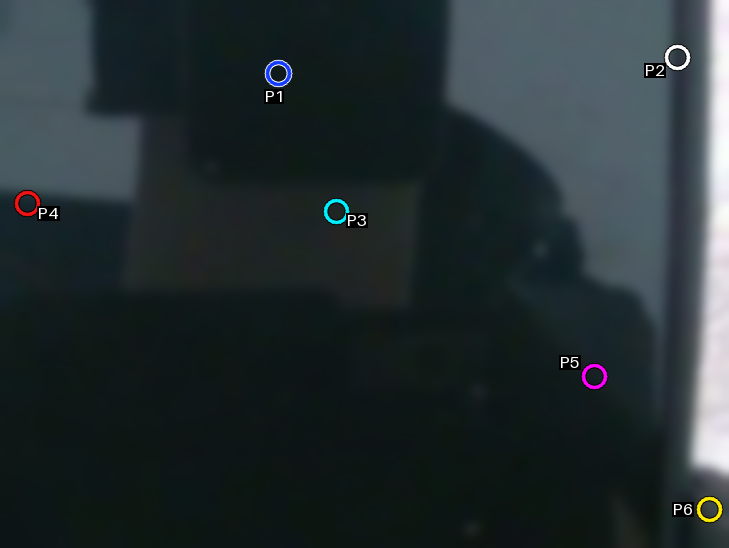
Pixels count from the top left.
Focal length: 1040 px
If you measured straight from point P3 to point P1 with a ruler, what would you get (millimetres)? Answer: 12
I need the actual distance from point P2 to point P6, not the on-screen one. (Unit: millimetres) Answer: 36
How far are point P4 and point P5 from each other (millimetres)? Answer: 48
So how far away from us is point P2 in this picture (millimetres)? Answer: 84
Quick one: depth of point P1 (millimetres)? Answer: 80
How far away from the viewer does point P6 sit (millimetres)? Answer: 88
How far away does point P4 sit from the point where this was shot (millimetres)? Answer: 80
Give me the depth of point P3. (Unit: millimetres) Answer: 83
